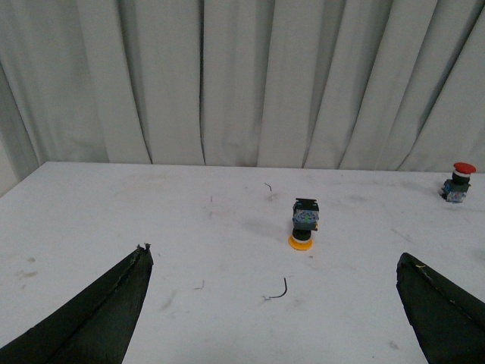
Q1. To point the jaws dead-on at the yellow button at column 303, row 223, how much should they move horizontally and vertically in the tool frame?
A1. In the tool frame, pointing the fingers straight at the yellow button at column 303, row 223 calls for a shift of 8.1 centimetres to the right and 20.3 centimetres down.

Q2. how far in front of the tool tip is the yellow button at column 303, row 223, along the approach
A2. Around 28.4 centimetres forward.

